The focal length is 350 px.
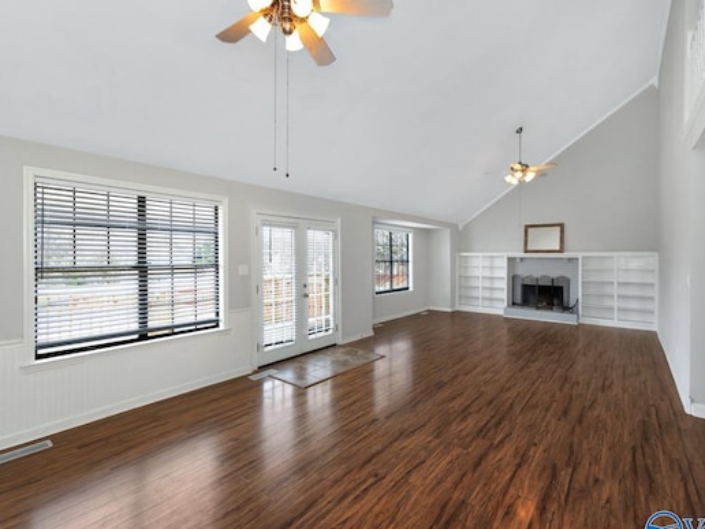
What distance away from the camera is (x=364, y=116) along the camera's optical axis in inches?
161

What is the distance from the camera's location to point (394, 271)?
856 cm

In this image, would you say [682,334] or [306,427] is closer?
[306,427]

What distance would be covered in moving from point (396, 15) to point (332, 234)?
10.5 ft

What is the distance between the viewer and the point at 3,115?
2607 mm

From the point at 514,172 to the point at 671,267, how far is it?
8.07 ft

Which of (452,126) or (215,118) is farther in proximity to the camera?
(452,126)

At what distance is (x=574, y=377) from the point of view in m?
4.25

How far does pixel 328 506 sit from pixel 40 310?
9.44 feet

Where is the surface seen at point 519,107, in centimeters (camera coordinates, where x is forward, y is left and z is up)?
(543, -256, 240)

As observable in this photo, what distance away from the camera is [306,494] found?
2.18 meters

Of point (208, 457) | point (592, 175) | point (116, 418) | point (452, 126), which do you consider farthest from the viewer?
point (592, 175)

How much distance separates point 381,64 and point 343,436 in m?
3.46

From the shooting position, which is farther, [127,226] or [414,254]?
[414,254]

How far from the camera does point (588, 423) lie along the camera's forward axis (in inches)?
122

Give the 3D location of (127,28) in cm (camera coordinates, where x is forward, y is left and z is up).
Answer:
(237, 152, 159)

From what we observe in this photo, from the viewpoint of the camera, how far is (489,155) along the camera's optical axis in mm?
6491

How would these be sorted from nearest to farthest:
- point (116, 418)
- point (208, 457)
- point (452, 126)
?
point (208, 457) → point (116, 418) → point (452, 126)

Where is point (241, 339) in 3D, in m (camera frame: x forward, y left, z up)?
(4.37, 1.40, -0.95)

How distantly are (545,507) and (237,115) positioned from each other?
12.8 ft

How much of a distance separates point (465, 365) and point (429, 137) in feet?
10.7

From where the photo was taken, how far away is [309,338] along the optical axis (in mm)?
5327

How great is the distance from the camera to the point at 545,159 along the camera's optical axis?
781 centimetres
